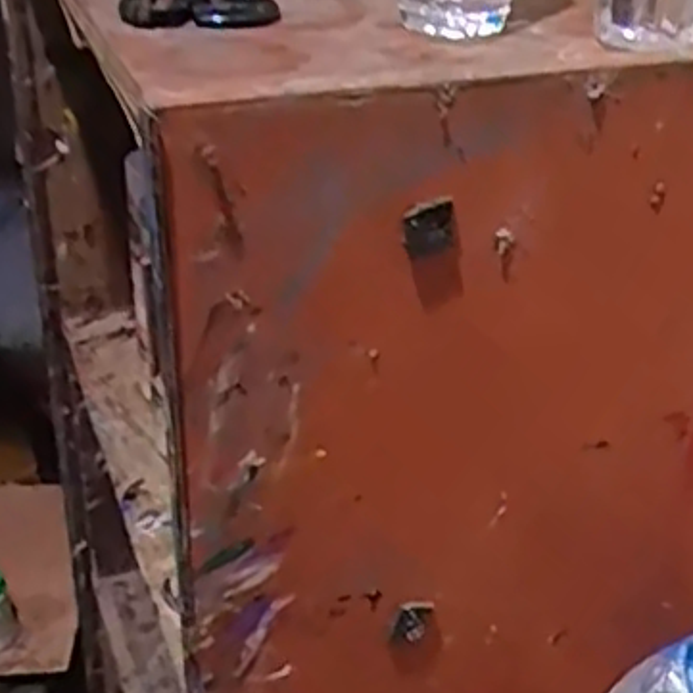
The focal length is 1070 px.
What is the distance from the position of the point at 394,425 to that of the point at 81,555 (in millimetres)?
1191

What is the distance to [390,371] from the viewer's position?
1.901 feet

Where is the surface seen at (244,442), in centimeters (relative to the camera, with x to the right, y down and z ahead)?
(-5.3, 5.0, 56.6)

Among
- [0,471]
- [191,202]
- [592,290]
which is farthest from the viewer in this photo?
[0,471]

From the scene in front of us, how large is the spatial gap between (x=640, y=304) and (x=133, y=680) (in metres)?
1.078

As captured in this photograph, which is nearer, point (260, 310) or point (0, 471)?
point (260, 310)

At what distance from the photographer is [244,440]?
565mm

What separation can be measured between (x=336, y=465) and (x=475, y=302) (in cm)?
12.0

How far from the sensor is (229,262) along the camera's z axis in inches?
20.11

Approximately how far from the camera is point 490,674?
2.416 ft

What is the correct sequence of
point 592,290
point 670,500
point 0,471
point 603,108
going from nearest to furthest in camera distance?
point 603,108, point 592,290, point 670,500, point 0,471

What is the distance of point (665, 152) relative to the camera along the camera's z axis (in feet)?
1.876

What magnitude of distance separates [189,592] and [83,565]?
1.148 m

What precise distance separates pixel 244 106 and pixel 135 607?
4.045 ft

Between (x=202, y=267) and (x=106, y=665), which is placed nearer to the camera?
(x=202, y=267)

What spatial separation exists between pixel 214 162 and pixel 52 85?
82.1 cm

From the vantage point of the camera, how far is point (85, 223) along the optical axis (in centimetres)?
134.5

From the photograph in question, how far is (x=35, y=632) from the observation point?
170.7 centimetres

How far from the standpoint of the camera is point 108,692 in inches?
71.26

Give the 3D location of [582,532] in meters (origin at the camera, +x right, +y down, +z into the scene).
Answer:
(0.155, 0.122, 0.699)

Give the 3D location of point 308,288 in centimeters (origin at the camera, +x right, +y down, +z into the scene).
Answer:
(-1.9, -2.9, 53.2)

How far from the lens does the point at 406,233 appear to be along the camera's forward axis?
53.2 centimetres

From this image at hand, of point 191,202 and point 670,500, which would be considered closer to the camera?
point 191,202
